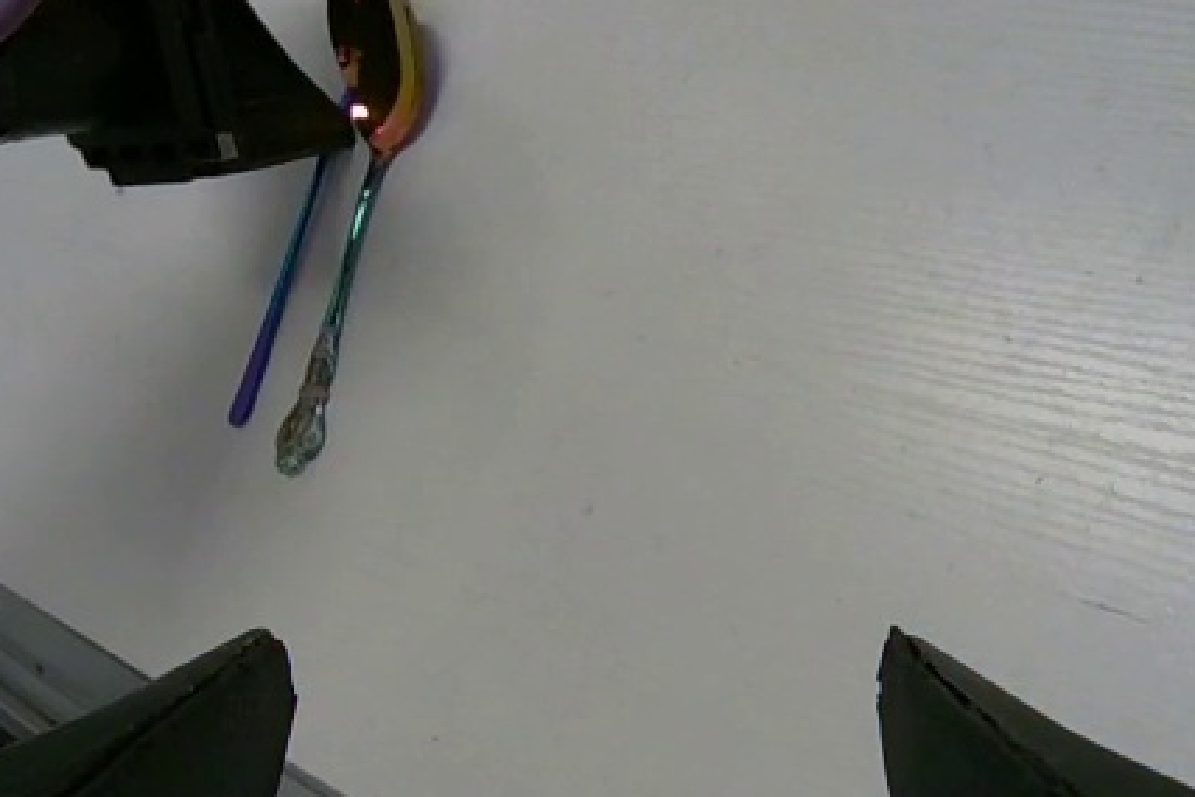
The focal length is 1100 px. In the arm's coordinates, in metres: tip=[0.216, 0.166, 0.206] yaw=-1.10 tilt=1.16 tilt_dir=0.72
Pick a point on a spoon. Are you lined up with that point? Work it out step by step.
Spoon: pixel (379, 40)
Going straight down, the gripper lands at: (942, 716)
Gap right in the picture: about -0.200 m
Gap up in the picture: about 0.268 m
Picture right, in the arm's axes = (cos(yaw), sin(yaw)) = (cos(-1.10), sin(-1.10)) = (0.454, -0.891)
Picture up, in the arm's axes = (-sin(yaw), cos(yaw)) = (0.891, 0.454)
Move = gap right * picture right + gap up * picture up = -0.200 * (0.454, -0.891) + 0.268 * (0.891, 0.454) = (0.148, 0.300) m
Target = tip + move = (0.216, 0.166) + (0.148, 0.300) = (0.364, 0.466) m
Distance to move = sqrt(0.148^2 + 0.300^2) = 0.335 m
Lined up (within 0.02 m)? 0.335 >= 0.02, so no
